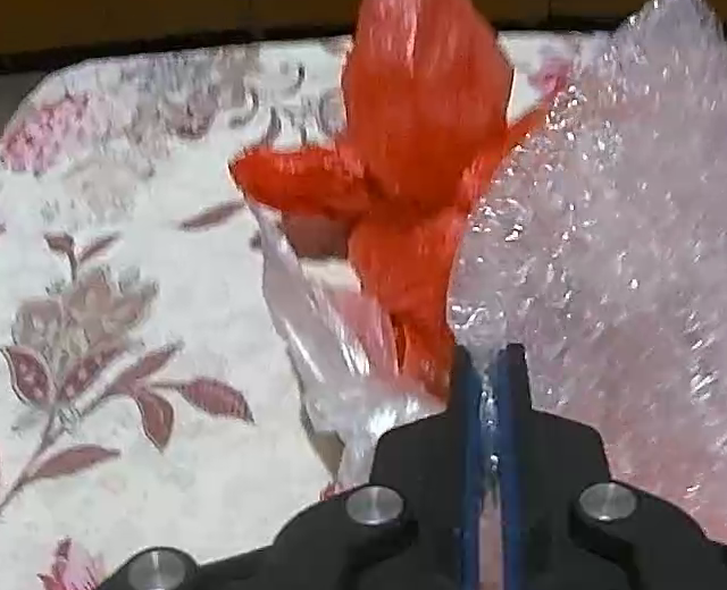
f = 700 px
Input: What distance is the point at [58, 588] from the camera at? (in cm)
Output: 20.2 cm
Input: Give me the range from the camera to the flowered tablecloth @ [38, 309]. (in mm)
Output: 302 mm
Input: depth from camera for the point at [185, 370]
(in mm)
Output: 273 mm
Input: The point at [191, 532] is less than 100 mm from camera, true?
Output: no
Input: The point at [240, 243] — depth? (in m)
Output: 0.330 m
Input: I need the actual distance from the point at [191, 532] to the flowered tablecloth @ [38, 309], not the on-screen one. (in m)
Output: 0.143 m
